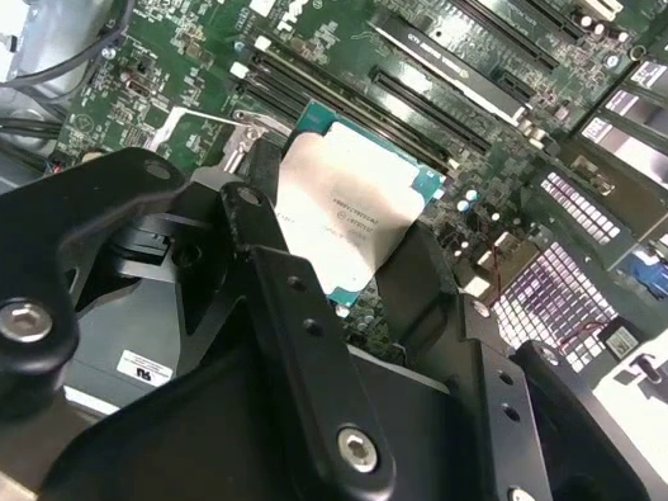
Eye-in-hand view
How far does the spot at pixel (606, 71) lie from the point of view of this shot? [centimeters]
31.8
How far does the spot at pixel (455, 130) lie from the point of view of this shot? [centimeters]
32.9
How far does the spot at pixel (51, 447) lie from the point of view of this shot? [centimeters]
5.7
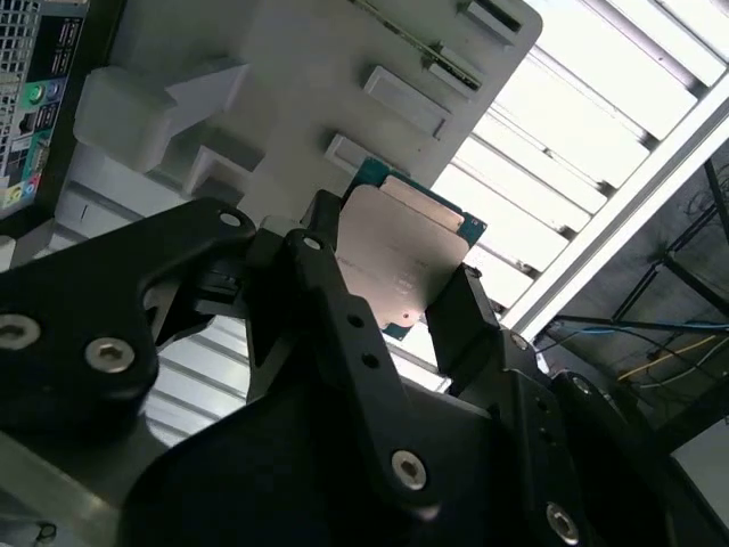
How far does the spot at pixel (287, 253) lie from the point of view of this shot? [centimeters]
10.5
How far does the spot at pixel (137, 307) lie from the point of view of this shot? [centimeters]
7.1
How far does the spot at pixel (134, 59) lie from the point of view of this shot? [centimeters]
27.6
